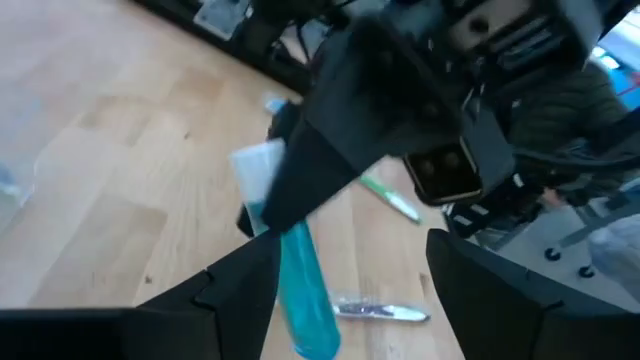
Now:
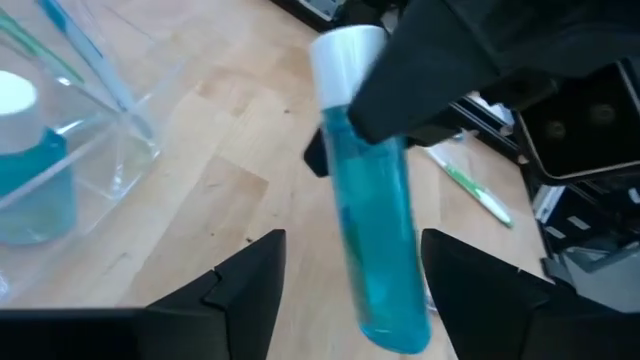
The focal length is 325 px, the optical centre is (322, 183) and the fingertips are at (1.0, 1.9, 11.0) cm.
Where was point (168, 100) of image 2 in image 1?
[40, 137]
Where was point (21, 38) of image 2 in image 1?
out of view
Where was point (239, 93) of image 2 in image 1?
[132, 120]
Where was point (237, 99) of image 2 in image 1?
[129, 127]
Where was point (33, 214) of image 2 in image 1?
out of view
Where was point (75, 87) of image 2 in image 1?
out of view
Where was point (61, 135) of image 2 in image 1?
out of view
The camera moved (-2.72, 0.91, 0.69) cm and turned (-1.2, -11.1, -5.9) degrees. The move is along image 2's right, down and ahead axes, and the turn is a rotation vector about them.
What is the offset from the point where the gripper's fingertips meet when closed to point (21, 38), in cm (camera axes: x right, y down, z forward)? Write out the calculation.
Same point in image 1: out of view, so can't triangulate
Estimated depth ≈ 12.3 cm
Right of the camera = (x - centre x) × depth / focal length = (21 - 322) × 12.3 / 325 = -11.4 cm
Down from the camera = (y - centre y) × depth / focal length = (38 - 183) × 12.3 / 325 = -5.5 cm
From the fingertips = (right, down, depth) - fingertips = (-11.4, -5.5, 12.3) - (1.0, 1.9, 11.0) = (-12.4, -7.4, 1.3) cm
Is that point where the fingertips would close? no
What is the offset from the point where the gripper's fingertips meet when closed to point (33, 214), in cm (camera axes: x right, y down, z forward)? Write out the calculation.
Same point in image 1: out of view, so can't triangulate
Estimated depth ≈ 13.2 cm
Right of the camera ≈ -11.9 cm
Down from the camera ≈ 1.3 cm
From the fingertips = (right, down, depth) - fingertips = (-11.9, 1.3, 13.2) - (1.0, 1.9, 11.0) = (-12.9, -0.6, 2.2) cm
Is that point where the fingertips would close? no
